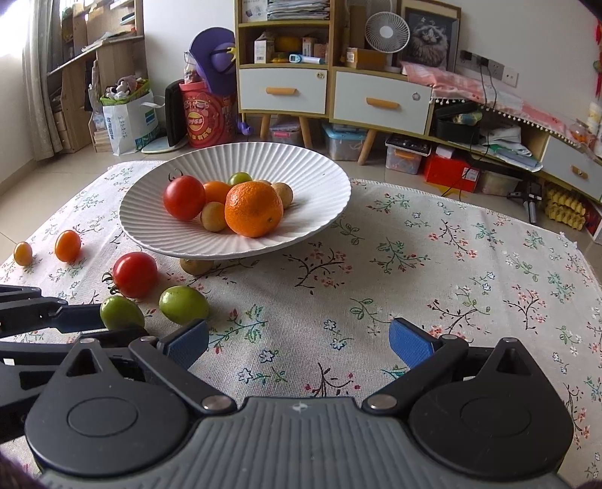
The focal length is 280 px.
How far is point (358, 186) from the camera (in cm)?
29.8
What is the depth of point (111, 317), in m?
0.139
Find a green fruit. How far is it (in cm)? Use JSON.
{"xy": [183, 304], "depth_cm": 15.9}
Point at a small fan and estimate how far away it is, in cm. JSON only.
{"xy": [387, 31], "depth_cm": 74.5}
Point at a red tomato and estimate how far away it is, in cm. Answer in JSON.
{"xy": [184, 194], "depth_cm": 20.9}
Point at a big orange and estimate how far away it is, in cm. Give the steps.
Position in the image: (254, 206)
Edges: (225, 209), (283, 209)
Span in the image = 283 - 225 = 58 px
Real span ≈ 4.0 cm
Distance = focal length × real span / span in the image = 280 × 4.0 / 58 = 19.3 cm
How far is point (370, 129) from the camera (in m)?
0.965
